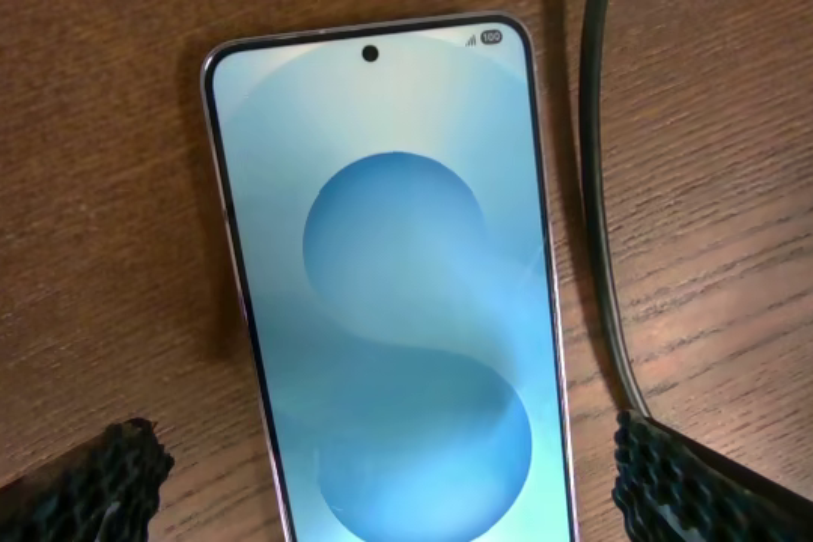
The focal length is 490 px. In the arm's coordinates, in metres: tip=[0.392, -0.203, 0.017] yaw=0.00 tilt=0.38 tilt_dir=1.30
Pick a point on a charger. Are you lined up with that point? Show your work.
Charger: at (602, 226)
Going straight down, the gripper lands at: (381, 411)
Error right in the image ≈ 0.055 m
Error up in the image ≈ 0.043 m
Image right, in the arm's axes = (cos(yaw), sin(yaw)) = (cos(0.00), sin(0.00)) = (1.000, 0.000)
Image up, in the arm's axes = (-sin(yaw), cos(yaw)) = (0.000, 1.000)
Move = error right × image right + error up × image up = 0.055 × (1.000, 0.000) + 0.043 × (0.000, 1.000) = (0.055, 0.043) m
Target = tip + move = (0.392, -0.203) + (0.055, 0.043) = (0.447, -0.160) m
Length of the move = √(0.055² + 0.043²) = 0.070 m
Lined up (within 0.02 m)? 0.070 ≥ 0.02, so no
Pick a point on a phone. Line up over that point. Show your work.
Phone: at (386, 286)
Going straight down, the gripper lands at: (381, 411)
Error right in the image ≈ 0.001 m
Error up in the image ≈ 0.029 m
Image right, in the arm's axes = (cos(yaw), sin(yaw)) = (cos(0.00), sin(0.00)) = (1.000, 0.000)
Image up, in the arm's axes = (-sin(yaw), cos(yaw)) = (0.000, 1.000)
Move = error right × image right + error up × image up = 0.001 × (1.000, 0.000) + 0.029 × (0.000, 1.000) = (0.001, 0.029) m
Target = tip + move = (0.392, -0.203) + (0.001, 0.029) = (0.393, -0.174) m
Length of the move = √(0.001² + 0.029²) = 0.029 m
Lined up before the move (within 0.02 m)? 0.029 ≥ 0.02, so no
